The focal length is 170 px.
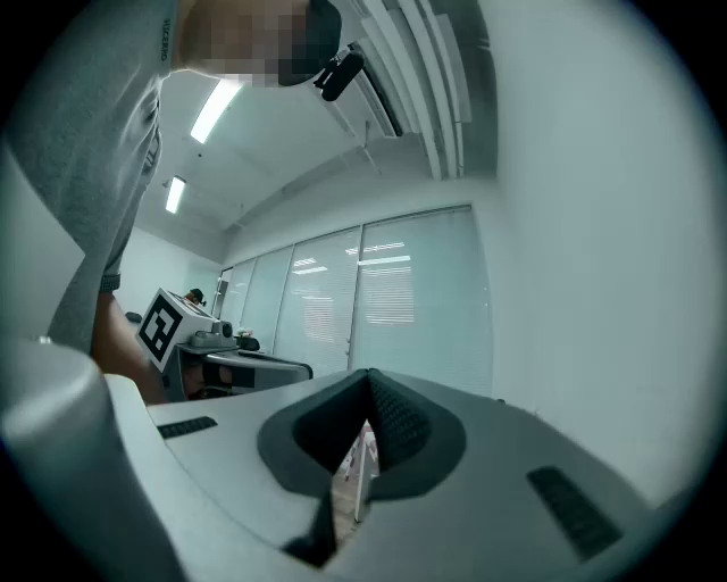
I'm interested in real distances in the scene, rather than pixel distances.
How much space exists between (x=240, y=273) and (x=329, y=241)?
7.469 feet

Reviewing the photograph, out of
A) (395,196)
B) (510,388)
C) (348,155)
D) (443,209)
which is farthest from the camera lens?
(348,155)

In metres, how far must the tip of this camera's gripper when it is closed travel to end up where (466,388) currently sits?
1.21

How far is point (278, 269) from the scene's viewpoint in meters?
2.31

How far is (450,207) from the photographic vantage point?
142.8 centimetres

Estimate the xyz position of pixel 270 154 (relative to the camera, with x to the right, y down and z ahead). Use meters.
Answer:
(-1.272, -1.807, 1.814)

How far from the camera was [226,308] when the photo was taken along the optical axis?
2808mm

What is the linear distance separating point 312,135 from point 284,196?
125.6 centimetres

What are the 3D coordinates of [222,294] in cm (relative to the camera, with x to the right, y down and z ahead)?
(-314.7, 16.4, 316.0)

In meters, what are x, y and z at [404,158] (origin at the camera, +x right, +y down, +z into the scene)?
(0.533, -1.723, 1.960)

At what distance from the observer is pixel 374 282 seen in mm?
1527

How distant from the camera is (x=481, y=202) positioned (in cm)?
128.1

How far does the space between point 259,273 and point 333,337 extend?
1908mm

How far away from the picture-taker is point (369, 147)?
1.96m

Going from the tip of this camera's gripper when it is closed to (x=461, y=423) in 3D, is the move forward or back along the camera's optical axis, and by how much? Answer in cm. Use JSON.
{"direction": "back", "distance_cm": 5.4}

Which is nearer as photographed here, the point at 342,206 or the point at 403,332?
the point at 403,332

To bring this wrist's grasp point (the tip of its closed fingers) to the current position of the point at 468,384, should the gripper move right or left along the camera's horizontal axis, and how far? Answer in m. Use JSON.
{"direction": "right", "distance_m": 0.673}

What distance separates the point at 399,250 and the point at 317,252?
1.02 m

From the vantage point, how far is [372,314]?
1.43 metres

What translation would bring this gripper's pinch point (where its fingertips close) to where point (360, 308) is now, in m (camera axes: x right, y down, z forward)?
(-0.031, 0.131, 1.390)

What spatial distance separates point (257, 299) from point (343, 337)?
1681mm

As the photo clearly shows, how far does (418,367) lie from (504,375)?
57.0cm

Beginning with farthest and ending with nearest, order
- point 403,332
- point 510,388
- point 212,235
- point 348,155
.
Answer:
point 212,235
point 348,155
point 403,332
point 510,388

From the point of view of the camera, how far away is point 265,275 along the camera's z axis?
244.4 centimetres

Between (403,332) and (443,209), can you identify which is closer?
(403,332)

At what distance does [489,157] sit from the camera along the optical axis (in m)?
1.37

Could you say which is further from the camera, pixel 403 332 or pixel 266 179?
pixel 266 179
